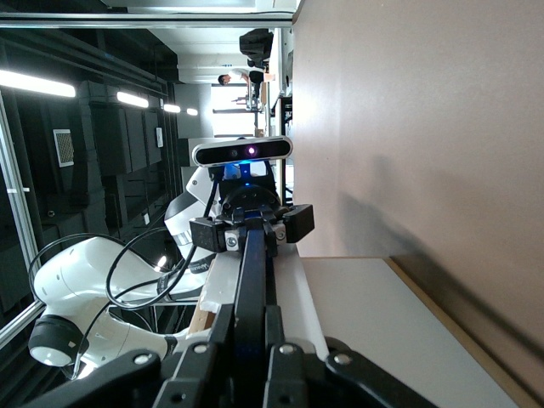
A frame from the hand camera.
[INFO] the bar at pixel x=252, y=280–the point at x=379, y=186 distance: 29.5 centimeters
